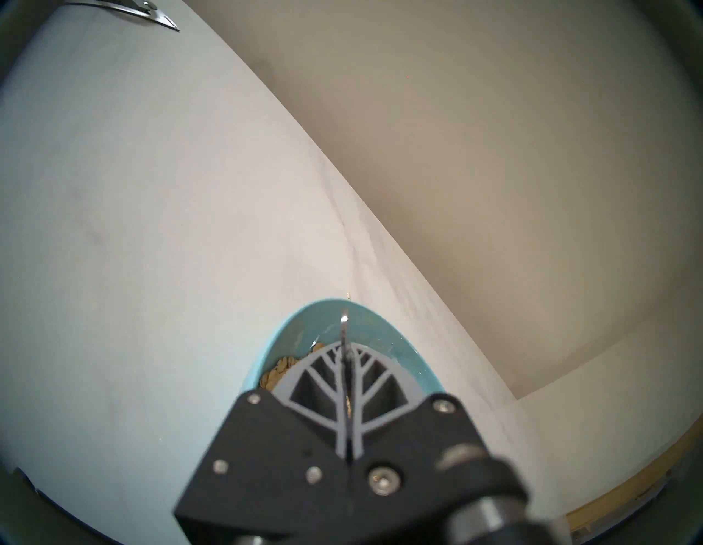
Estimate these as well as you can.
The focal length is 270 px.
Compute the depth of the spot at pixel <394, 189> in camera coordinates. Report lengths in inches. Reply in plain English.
Roughly 34.4 inches from the viewpoint.

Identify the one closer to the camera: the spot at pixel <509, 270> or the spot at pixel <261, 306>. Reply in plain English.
The closer one is the spot at pixel <261, 306>.

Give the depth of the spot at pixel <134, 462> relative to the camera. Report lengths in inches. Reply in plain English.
Estimated at 3.1 inches.

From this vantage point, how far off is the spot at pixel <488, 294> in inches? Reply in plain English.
Roughly 39.0 inches.

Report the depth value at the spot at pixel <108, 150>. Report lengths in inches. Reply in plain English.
5.8 inches or so.

